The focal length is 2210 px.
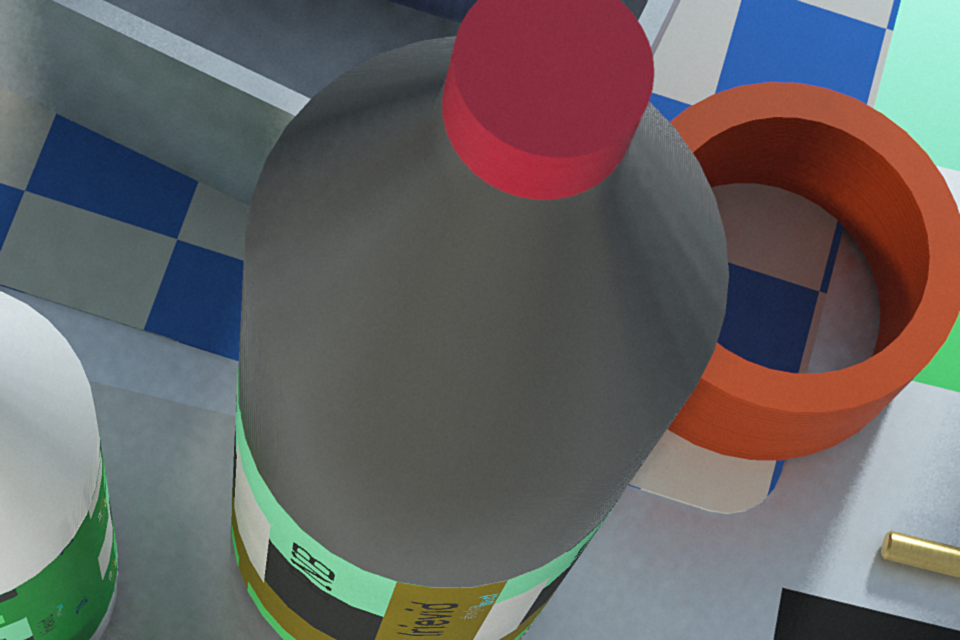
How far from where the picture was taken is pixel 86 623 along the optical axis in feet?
1.861

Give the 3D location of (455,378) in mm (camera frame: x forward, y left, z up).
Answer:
(367, 4, -10)

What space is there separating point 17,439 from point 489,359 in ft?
0.422

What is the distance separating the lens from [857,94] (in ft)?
2.238

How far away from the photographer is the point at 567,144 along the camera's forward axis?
1.055 feet

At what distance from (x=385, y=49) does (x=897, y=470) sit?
7.73 inches

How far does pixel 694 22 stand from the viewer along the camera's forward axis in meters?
0.684

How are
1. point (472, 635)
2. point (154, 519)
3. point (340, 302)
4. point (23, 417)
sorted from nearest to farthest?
point (340, 302)
point (23, 417)
point (472, 635)
point (154, 519)

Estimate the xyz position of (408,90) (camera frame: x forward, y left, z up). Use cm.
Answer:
(36.3, 1.2, 3.8)

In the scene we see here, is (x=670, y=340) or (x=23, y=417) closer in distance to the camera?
(x=670, y=340)

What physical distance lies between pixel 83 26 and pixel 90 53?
0.049ft

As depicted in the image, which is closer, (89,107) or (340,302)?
(340,302)

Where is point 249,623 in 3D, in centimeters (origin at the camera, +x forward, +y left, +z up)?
(59.9, 6.2, -8.2)

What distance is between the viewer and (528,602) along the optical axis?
504mm

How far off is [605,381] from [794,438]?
25.4cm

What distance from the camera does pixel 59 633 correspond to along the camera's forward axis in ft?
1.799

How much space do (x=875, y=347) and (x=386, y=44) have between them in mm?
171

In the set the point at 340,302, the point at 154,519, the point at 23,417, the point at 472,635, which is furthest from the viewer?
the point at 154,519

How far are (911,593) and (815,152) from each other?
13.0 cm

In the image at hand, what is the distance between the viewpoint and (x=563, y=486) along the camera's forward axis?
1.278 feet

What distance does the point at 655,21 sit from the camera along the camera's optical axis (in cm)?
59.7

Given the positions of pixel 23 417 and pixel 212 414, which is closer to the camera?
pixel 23 417

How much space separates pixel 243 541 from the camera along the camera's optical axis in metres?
0.536
